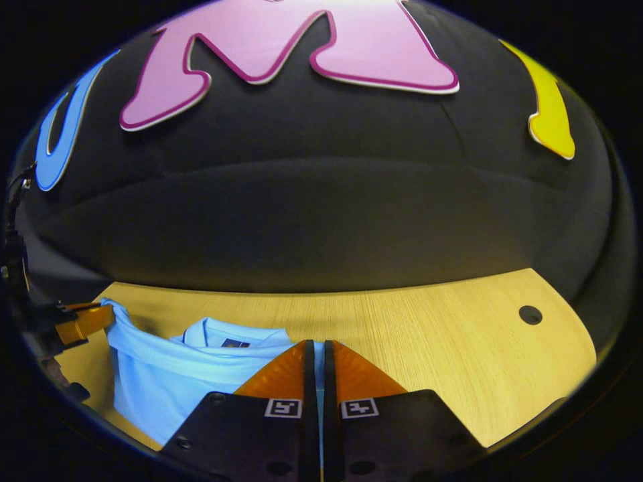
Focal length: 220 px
What's the distance to pixel x=186, y=120 from the camera position in centimeters? Round it. Number only.

15

Find the distance between pixel x=394, y=223 and the camera. (Unit: centimeters) Round it. Number only.

24

Say the depth of pixel x=272, y=119. (Unit: centimeters) Round it. Number only.

16

Pixel x=303, y=104 — depth in centimeters? Round it. Number only.

15

How far is pixel x=284, y=104 from me, looking through this camera in centimeters? Round it. Number only.

15

